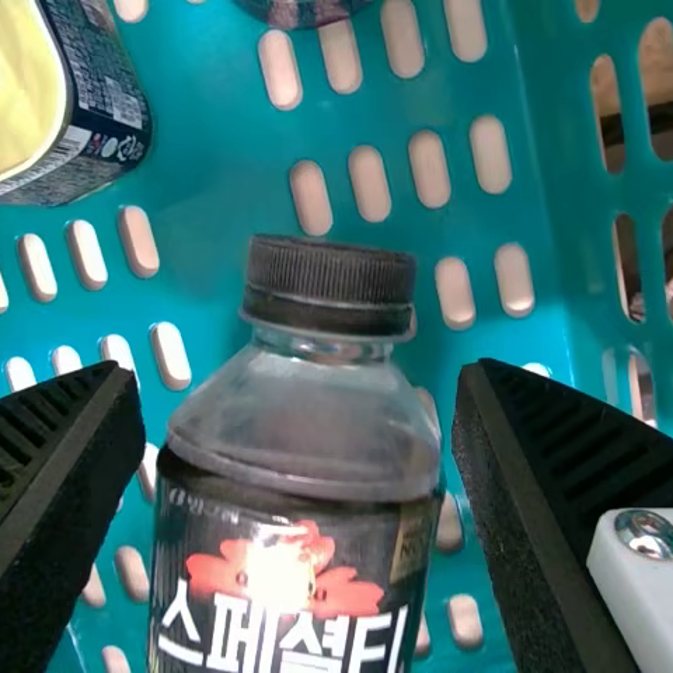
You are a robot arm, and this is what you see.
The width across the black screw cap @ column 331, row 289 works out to 1.9cm.
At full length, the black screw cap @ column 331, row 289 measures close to 3.8cm.
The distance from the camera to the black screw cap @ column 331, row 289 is 11.4cm.
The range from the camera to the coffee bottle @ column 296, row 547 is 10.6cm.
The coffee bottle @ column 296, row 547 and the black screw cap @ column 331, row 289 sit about 5.2cm from each other.
